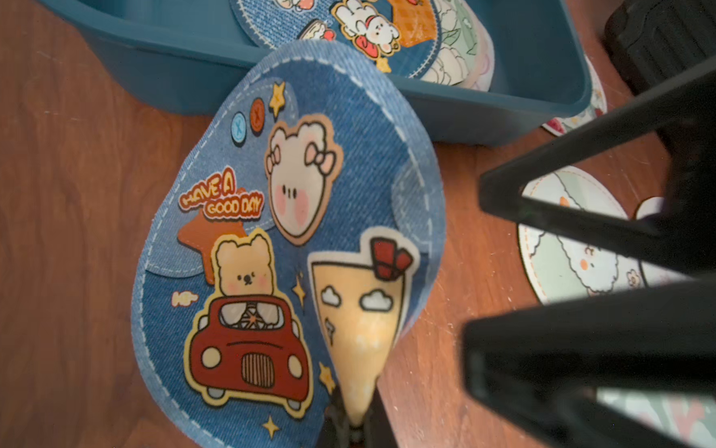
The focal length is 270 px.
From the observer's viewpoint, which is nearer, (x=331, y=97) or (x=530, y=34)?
(x=331, y=97)

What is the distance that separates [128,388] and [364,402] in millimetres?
130

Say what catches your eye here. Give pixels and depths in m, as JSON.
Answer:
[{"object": "buckled denim coaster", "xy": [269, 238], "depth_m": 0.112}, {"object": "box", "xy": [151, 70], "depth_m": 0.138}]

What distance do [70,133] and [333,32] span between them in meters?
0.185

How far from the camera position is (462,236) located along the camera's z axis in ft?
0.736

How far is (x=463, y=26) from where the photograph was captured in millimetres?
274

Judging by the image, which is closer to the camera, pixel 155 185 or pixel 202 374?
pixel 202 374

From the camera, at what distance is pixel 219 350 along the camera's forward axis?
115mm

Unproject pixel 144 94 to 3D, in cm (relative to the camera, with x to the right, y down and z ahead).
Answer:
(-12.2, -6.9, 15.7)

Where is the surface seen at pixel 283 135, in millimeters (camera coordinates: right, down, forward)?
(-28, -31, 105)

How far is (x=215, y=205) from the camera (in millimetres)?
128

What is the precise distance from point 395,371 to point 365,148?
0.480ft

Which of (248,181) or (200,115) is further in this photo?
(200,115)

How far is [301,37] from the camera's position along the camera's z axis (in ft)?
0.699

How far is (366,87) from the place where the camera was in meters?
0.088

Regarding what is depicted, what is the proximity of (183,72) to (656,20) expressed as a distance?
0.538 meters

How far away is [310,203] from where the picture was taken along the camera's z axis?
93mm

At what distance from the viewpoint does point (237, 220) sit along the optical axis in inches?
4.86
